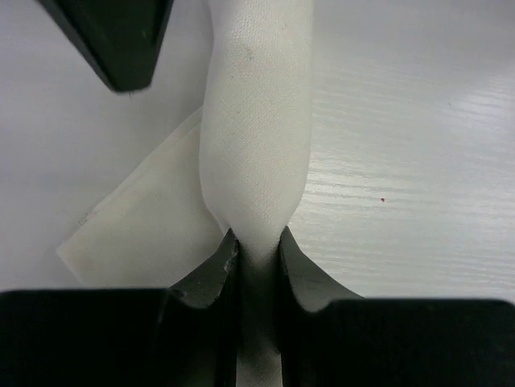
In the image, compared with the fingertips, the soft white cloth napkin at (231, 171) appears higher.
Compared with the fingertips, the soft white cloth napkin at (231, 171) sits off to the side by 0.4 in to the left.
